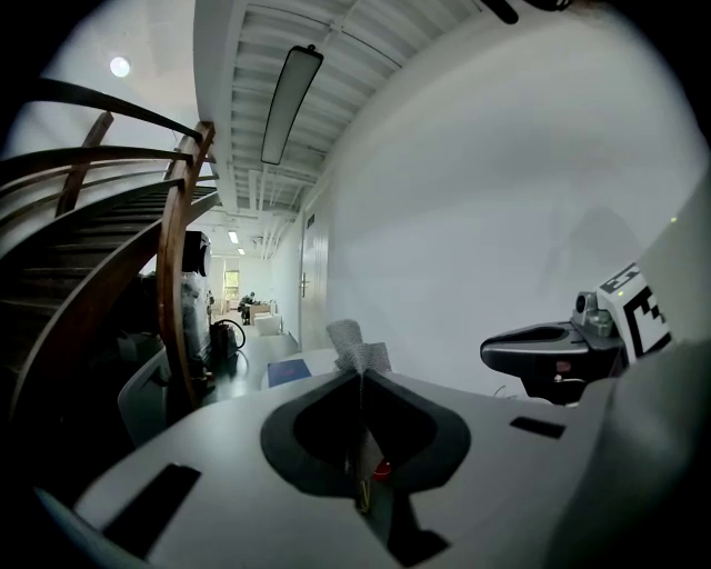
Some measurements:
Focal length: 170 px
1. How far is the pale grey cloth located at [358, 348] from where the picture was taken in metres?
0.109
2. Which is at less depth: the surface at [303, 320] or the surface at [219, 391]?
surface at [219, 391]
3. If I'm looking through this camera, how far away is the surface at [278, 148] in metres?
1.217
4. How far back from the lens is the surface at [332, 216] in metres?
1.394
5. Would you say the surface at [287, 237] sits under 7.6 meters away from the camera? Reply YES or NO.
YES
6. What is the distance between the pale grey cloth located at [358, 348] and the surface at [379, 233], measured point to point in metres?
0.833
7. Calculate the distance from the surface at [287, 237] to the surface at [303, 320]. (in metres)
2.052
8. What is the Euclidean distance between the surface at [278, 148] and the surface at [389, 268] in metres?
1.554
